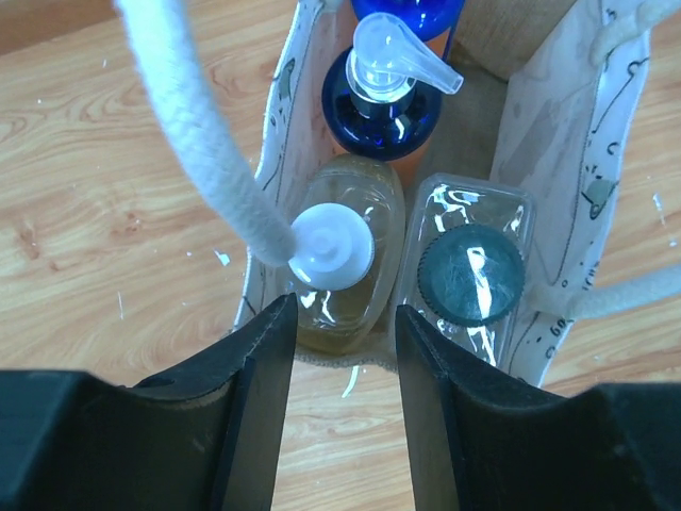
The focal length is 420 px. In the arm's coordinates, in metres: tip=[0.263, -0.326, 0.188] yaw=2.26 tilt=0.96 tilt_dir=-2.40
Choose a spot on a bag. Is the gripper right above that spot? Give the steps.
Bag: pixel (543, 132)
Going straight down, the gripper lands at: (348, 309)
Gap right in the image ≈ 0.101 m
Gap up in the image ≈ 0.097 m
Image right, in the arm's axes = (cos(yaw), sin(yaw)) = (cos(2.26), sin(2.26)) = (-0.636, 0.772)
Image up, in the arm's axes = (-sin(yaw), cos(yaw)) = (-0.772, -0.636)
Move = gap right · image right + gap up · image up = 0.101 · (-0.636, 0.772) + 0.097 · (-0.772, -0.636) = (-0.139, 0.016) m
New position = tip + move = (0.263, -0.326) + (-0.139, 0.016) = (0.124, -0.310) m
Distance to move = √((-0.139)² + 0.016²) = 0.140 m
Lined up (within 0.02 m)? 0.140 ≥ 0.02, so no
